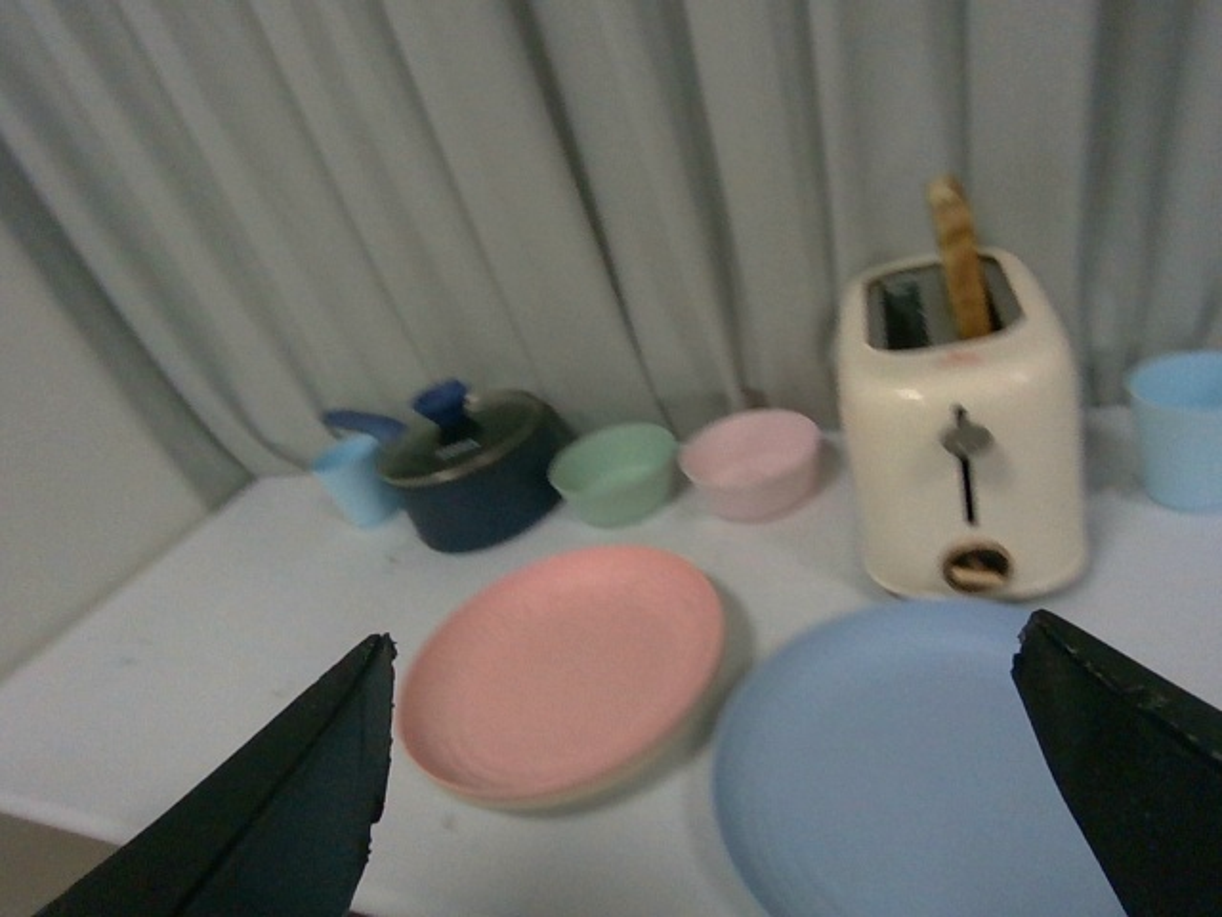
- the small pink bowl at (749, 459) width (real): 4.5 inches
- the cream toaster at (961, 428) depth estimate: 15.7 inches
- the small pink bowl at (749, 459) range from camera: 26.7 inches
